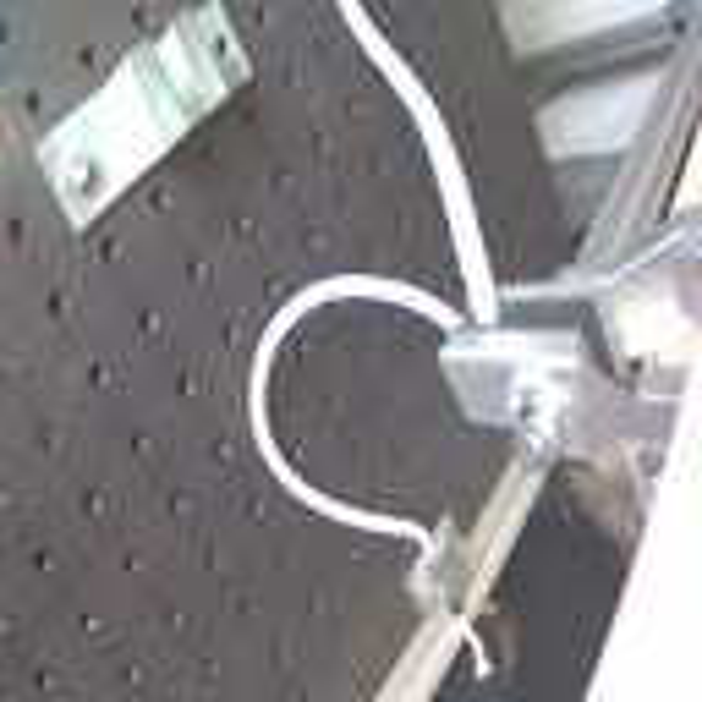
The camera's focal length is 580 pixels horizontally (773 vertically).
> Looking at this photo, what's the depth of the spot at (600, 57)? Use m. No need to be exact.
0.83 meters
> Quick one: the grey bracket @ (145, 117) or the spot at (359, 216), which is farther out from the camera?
the spot at (359, 216)
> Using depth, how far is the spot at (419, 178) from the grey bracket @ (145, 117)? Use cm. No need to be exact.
15 centimeters
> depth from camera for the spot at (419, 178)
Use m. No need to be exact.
0.29 meters
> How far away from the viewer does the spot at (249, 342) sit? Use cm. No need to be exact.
24 centimeters
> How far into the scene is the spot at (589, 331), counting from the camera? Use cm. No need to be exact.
12 centimeters
